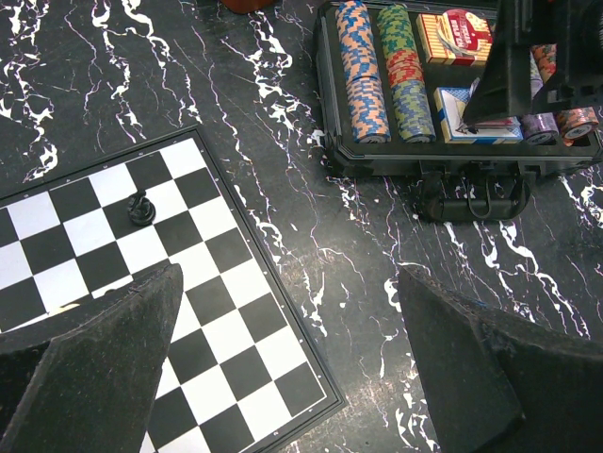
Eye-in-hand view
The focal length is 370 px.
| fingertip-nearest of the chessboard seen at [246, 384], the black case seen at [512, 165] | chessboard |
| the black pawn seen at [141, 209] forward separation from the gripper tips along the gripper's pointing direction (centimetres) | 14.7 |
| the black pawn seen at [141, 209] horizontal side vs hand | left |
